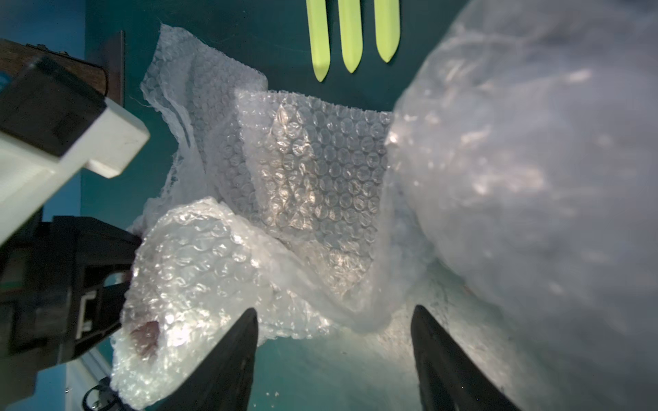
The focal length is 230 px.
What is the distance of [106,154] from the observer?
0.112 metres

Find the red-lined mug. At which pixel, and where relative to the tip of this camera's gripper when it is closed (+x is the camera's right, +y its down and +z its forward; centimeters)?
(146, 336), offset (-11.7, 3.2, 5.2)

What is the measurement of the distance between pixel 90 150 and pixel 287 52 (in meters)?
0.151

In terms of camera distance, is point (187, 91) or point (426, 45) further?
point (187, 91)

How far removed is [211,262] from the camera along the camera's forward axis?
0.434 ft

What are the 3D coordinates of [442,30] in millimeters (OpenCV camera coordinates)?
(69, -95, 139)

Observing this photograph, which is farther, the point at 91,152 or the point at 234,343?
the point at 91,152

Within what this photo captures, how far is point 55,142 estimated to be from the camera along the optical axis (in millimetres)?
99

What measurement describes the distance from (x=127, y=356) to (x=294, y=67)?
22.5 centimetres

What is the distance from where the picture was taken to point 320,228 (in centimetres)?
17.0

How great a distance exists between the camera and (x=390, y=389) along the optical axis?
153mm

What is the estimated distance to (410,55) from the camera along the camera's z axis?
0.486 ft

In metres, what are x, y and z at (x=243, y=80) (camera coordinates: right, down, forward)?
(-0.080, -0.103, 0.217)

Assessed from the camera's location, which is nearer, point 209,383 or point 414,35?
point 209,383

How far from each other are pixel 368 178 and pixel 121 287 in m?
0.185

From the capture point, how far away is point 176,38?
27.7 centimetres

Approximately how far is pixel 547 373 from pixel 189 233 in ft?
0.671

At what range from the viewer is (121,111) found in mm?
114
